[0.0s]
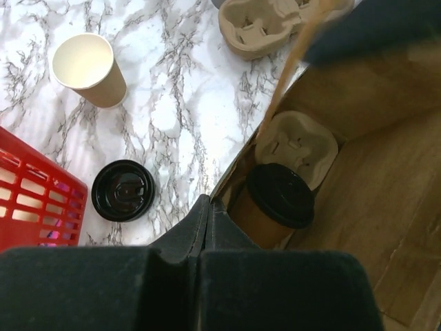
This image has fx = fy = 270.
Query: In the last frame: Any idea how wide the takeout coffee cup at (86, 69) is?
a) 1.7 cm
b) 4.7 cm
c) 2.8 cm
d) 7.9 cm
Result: d
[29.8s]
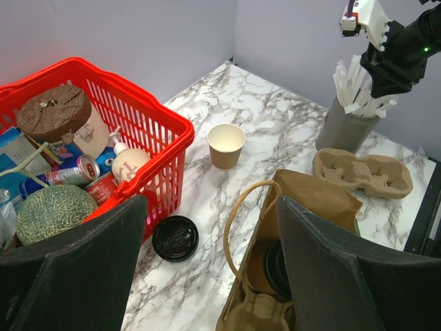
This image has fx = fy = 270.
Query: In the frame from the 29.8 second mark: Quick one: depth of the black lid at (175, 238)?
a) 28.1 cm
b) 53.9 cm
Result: b
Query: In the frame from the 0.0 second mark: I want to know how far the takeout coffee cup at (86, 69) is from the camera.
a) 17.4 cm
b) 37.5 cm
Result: b
